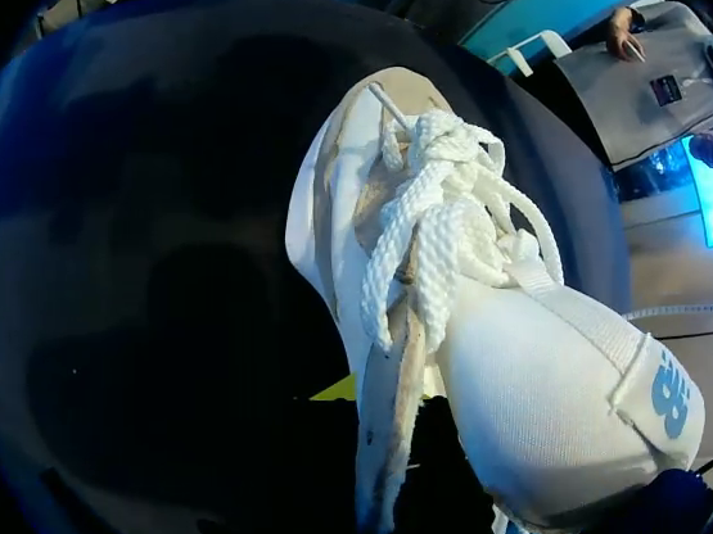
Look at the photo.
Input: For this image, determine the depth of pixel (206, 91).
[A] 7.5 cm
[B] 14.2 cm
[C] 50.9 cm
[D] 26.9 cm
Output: [B] 14.2 cm
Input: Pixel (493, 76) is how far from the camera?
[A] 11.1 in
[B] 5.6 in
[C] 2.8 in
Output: [A] 11.1 in
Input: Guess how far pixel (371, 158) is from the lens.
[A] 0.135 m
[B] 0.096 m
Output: [B] 0.096 m
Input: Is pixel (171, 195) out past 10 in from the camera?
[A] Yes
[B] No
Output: [B] No
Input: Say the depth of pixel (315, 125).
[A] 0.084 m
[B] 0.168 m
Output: [B] 0.168 m
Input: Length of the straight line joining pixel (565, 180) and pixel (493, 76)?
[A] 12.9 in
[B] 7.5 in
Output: [B] 7.5 in
